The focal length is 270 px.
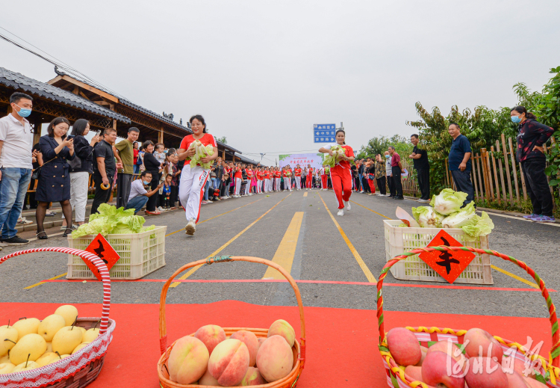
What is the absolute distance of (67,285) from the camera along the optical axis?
2725 millimetres

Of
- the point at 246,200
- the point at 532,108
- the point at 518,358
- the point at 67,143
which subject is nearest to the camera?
the point at 518,358

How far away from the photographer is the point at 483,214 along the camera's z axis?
106 inches

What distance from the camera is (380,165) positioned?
15.3 meters

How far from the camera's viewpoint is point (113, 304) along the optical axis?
2256 millimetres

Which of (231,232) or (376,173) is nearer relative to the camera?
(231,232)

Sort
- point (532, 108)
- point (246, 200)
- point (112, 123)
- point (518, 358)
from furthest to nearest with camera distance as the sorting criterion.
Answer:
point (246, 200), point (112, 123), point (532, 108), point (518, 358)

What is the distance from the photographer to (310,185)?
101ft

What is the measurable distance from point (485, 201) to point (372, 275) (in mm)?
7327

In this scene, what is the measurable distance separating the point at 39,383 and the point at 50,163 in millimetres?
5037

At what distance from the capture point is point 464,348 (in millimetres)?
1167

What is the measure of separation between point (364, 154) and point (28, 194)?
54.0 meters

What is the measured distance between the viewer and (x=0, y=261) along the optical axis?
4.97ft

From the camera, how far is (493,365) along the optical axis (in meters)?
0.96

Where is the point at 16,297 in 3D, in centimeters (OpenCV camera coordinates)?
(-238, 93, 246)

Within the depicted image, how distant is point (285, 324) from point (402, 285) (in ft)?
5.44

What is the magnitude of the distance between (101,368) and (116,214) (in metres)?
2.01

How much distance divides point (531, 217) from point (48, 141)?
9.44 meters

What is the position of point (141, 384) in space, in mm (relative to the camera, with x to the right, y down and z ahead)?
(-669, 919, 1314)

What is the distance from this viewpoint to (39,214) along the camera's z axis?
15.8 feet

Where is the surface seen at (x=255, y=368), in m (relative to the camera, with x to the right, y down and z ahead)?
(-0.10, 0.75, 1.17)

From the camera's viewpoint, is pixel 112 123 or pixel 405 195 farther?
pixel 405 195

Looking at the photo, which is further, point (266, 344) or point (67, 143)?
point (67, 143)
